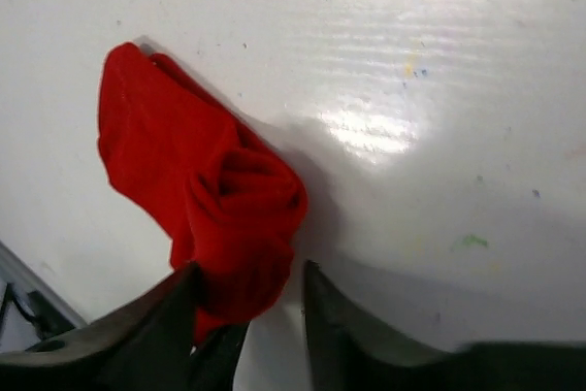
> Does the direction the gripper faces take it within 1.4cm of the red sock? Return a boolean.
False
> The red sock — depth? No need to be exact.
Roughly 13cm.
